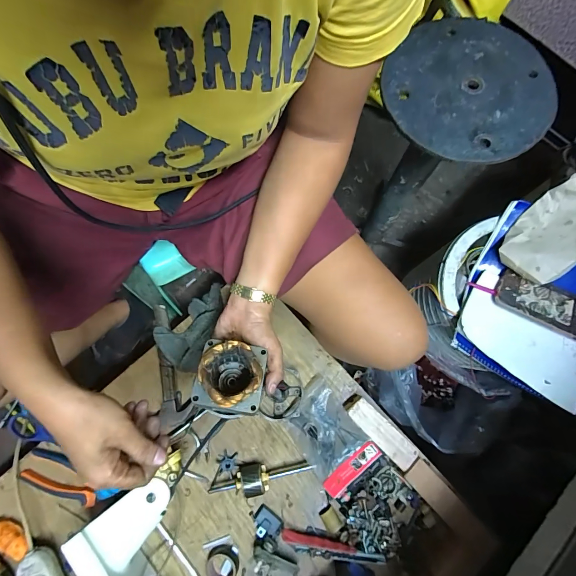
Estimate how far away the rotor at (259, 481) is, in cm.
51.7
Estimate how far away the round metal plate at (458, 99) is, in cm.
41.5
